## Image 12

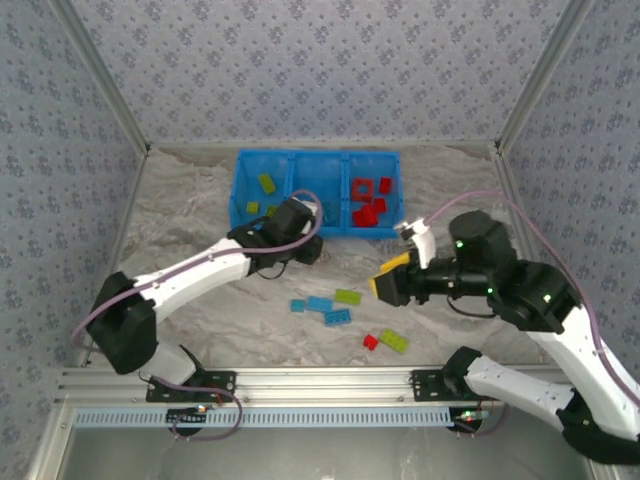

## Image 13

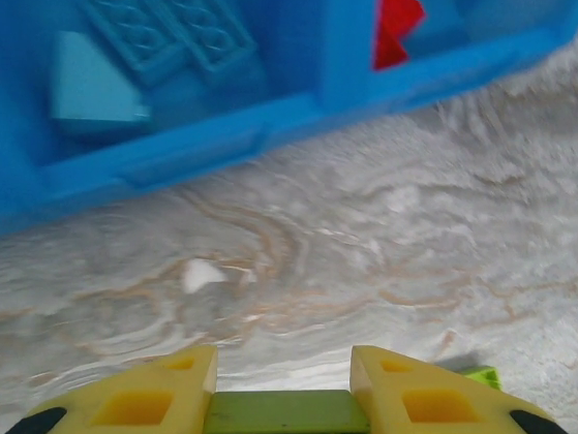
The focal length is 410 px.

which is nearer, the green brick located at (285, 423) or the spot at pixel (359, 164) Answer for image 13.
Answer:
the green brick located at (285, 423)
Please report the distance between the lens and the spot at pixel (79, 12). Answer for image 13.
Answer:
0.237 meters
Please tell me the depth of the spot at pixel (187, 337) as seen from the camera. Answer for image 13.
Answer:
0.217 meters
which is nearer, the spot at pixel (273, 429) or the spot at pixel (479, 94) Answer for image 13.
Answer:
the spot at pixel (273, 429)
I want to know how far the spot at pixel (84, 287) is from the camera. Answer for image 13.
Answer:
0.212 meters
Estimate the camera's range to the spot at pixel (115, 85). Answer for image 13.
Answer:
0.202 meters
